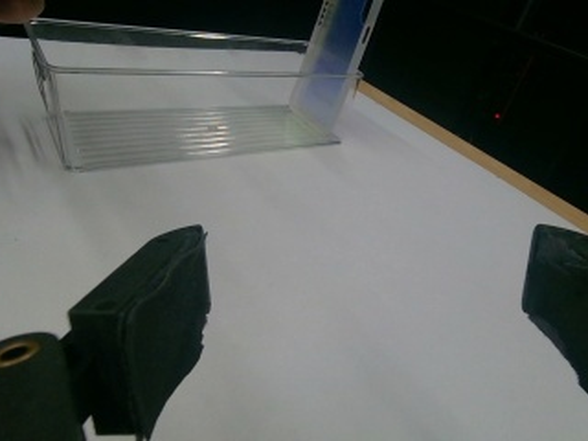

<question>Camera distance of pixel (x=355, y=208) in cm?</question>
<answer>32.6cm.</answer>
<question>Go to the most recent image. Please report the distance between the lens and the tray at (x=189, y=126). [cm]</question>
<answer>37.5cm.</answer>
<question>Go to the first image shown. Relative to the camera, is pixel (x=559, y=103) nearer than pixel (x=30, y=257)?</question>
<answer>No.</answer>
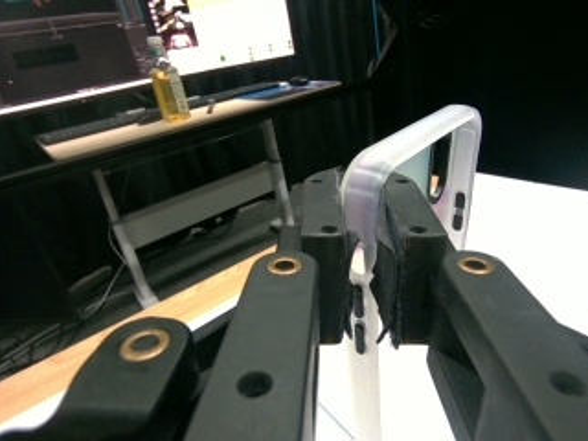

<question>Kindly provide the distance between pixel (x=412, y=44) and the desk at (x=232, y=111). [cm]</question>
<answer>68.2cm.</answer>
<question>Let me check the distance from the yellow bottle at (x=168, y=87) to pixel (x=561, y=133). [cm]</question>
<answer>116.8cm.</answer>
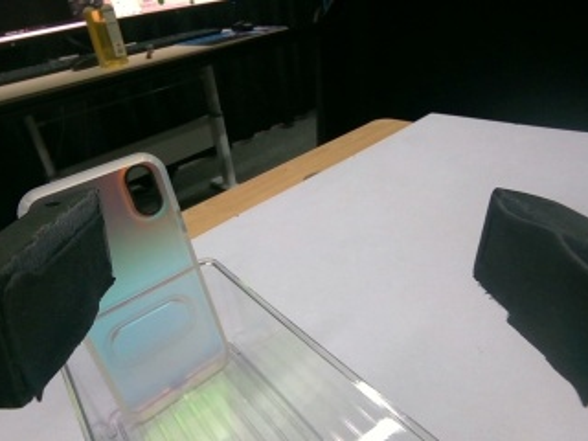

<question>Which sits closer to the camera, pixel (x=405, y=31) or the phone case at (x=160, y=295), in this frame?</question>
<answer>The phone case at (x=160, y=295).</answer>
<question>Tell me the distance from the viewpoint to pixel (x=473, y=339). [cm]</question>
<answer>26.9cm.</answer>
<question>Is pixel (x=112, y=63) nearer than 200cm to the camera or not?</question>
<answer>Yes.</answer>
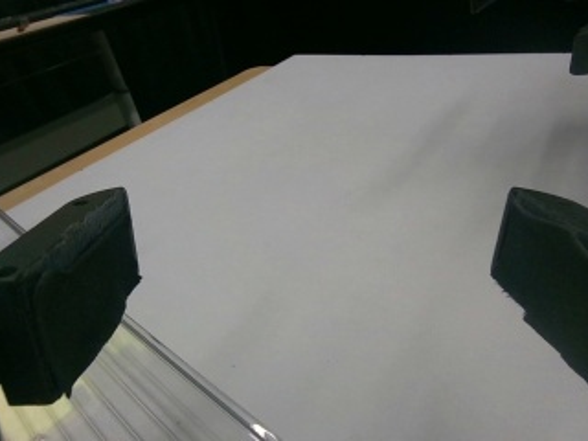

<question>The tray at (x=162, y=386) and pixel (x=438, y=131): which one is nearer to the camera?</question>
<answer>The tray at (x=162, y=386).</answer>
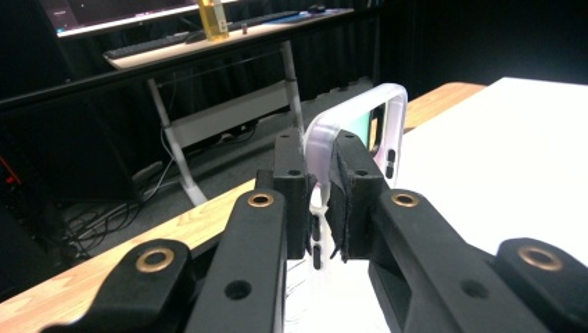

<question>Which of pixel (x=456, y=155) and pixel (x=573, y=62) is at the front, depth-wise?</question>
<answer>Pixel (x=456, y=155).</answer>
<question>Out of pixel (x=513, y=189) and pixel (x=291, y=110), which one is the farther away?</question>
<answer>Pixel (x=291, y=110).</answer>
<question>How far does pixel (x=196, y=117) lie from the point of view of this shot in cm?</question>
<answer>155.1cm.</answer>
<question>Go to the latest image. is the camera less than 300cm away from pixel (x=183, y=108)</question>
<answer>Yes.</answer>
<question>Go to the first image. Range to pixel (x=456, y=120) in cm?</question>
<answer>148.7cm.</answer>
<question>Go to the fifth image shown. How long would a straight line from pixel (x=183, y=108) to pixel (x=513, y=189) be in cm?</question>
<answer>172.0cm.</answer>
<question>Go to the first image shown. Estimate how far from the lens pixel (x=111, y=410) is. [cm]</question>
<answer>6.7cm.</answer>
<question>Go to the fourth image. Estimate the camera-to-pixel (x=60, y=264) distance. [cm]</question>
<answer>6.8cm.</answer>
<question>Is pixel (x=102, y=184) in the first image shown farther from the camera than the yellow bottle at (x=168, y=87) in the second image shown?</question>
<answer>No.</answer>
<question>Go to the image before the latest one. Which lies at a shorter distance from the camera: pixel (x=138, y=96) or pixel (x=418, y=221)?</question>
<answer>Pixel (x=418, y=221).</answer>
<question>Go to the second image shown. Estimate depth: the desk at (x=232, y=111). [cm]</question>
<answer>128.2cm.</answer>
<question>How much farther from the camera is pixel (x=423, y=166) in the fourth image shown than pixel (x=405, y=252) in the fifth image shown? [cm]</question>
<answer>25.8cm.</answer>
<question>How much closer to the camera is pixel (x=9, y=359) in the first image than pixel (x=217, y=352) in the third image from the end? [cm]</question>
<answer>19.9cm.</answer>
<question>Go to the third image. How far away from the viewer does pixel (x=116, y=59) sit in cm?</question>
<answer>111.7cm.</answer>
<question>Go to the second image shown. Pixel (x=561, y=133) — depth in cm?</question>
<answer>107.8cm.</answer>
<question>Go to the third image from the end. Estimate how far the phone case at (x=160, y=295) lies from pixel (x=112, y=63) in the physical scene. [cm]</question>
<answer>111.3cm.</answer>
